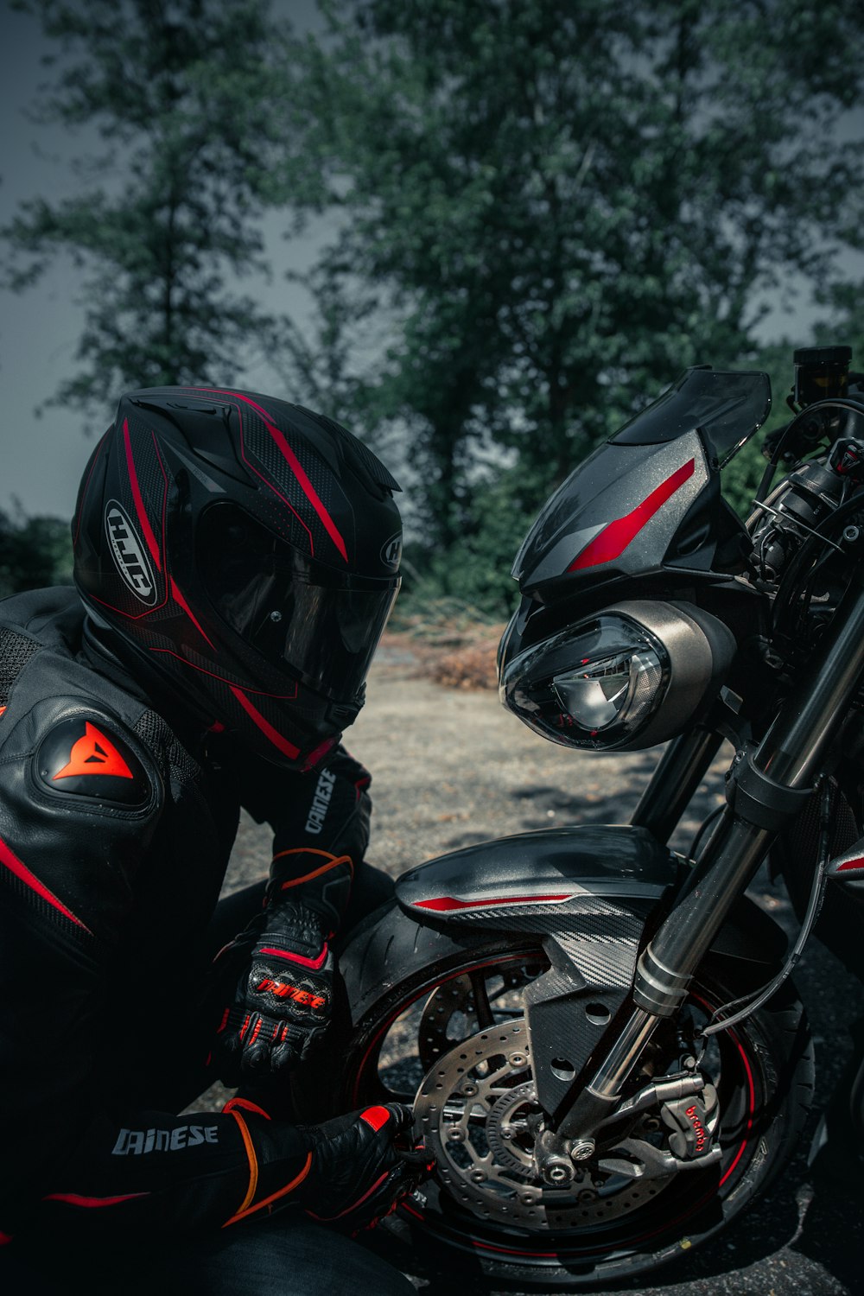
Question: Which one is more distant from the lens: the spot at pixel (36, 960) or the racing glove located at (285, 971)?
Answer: The racing glove located at (285, 971).

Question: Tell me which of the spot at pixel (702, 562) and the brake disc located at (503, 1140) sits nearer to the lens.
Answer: The spot at pixel (702, 562).

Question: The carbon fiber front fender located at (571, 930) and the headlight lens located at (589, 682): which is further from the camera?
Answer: The carbon fiber front fender.

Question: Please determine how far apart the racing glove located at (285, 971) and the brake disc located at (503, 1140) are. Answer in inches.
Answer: 13.1 inches.

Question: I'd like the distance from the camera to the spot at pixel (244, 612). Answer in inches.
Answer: 42.9 inches.

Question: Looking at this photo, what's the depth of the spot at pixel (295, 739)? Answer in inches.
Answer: 45.4 inches.

